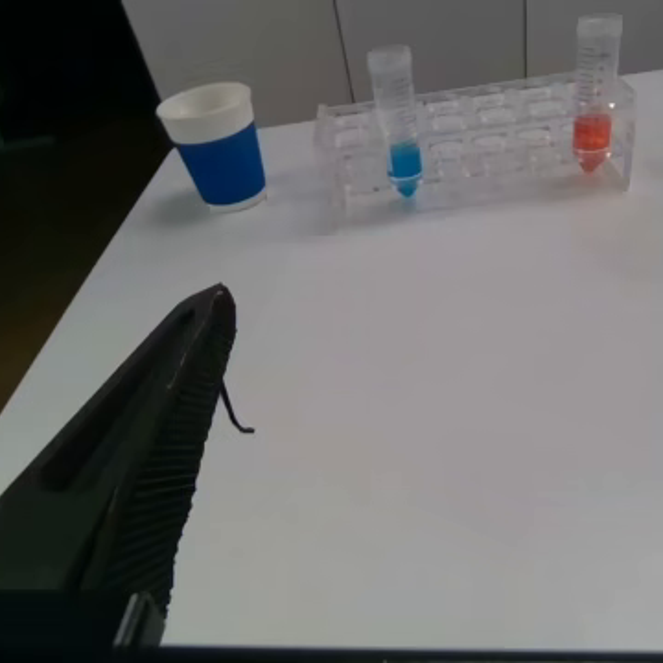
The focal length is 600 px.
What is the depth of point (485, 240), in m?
0.437
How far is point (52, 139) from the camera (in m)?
2.985
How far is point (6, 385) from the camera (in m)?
1.635
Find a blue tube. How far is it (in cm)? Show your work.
Position in the image: (402, 137)
Edge pixels: (388, 46), (404, 198)
Size in the image = √((404 − 388)² + (198 − 46)²) = 153 px
Real size ≈ 11.1 cm
Distance = focal length × real size ÷ size in the image = 600 × 11.1 ÷ 153 = 43.5 cm
